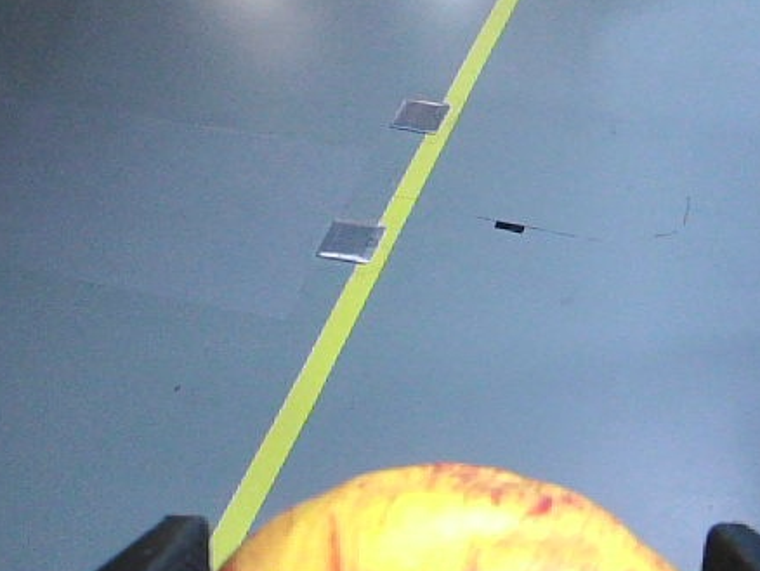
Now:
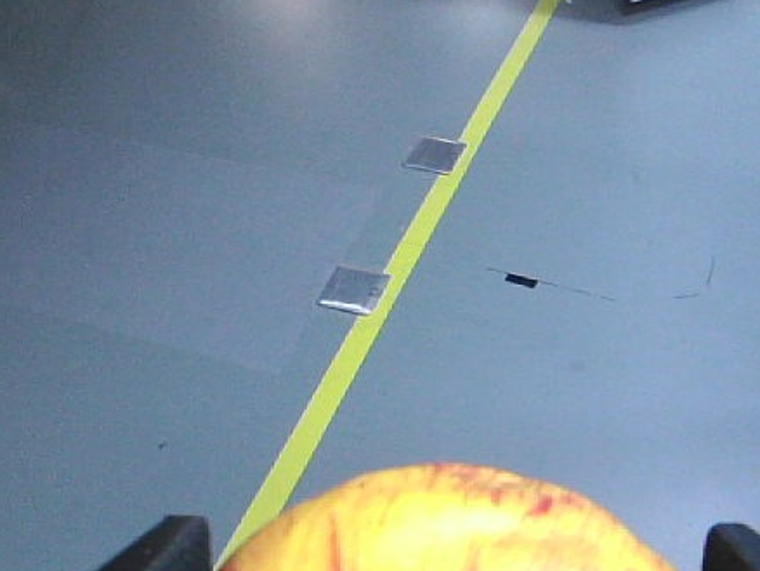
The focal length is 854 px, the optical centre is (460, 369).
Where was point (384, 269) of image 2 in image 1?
[378, 222]
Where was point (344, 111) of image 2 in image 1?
[331, 80]
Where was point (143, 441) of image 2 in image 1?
[157, 385]
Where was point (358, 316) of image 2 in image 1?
[356, 265]
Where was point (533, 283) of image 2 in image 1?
[521, 229]
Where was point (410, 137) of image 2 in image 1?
[396, 102]
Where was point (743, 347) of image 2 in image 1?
[720, 278]
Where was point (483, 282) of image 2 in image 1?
[473, 229]
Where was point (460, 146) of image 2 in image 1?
[445, 108]
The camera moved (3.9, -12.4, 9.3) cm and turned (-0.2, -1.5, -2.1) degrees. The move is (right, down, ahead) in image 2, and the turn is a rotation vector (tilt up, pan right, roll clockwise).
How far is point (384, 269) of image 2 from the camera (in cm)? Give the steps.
Same point in image 1: (378, 222)
Lens distortion: small
With the camera's turn undone = (378, 222) rotated by (0.2, 1.5, 2.1) degrees = (406, 217)
Disparity in y = 217 − 269 = -52 px
Pixels from centre = 217 − 369 = -152 px
Depth = (focal length × move down − pixels from centre × move ahead) ÷ disparity = (854 × (-12.4) − (-152) × 9.3) ÷ (-52) = (-10589.6 − (-1413.6)) ÷ (-52) = -9176 ÷ (-52) = 176.5 cm
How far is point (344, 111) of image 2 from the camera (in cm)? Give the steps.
Same point in image 1: (331, 80)
Lens distortion: small
With the camera's turn undone = (331, 80) rotated by (0.2, 1.5, 2.1) degrees = (364, 74)
Disparity in y = 74 − 111 = -37 px
Pixels from centre = 74 − 369 = -295 px
Depth = (focal length × move down − pixels from centre × move ahead) ÷ disparity = (854 × (-12.4) − (-295) × 9.3) ÷ (-37) = (-10589.6 − (-2743.5)) ÷ (-37) = -7846.1 ÷ (-37) = 212.1 cm
